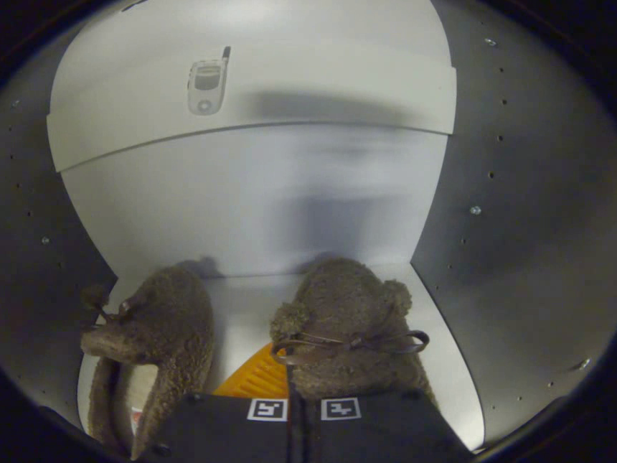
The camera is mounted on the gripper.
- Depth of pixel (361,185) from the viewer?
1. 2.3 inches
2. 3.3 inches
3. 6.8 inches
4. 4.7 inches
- 3
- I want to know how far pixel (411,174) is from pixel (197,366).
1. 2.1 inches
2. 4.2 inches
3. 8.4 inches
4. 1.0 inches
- 3
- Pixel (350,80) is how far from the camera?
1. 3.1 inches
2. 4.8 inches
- 2
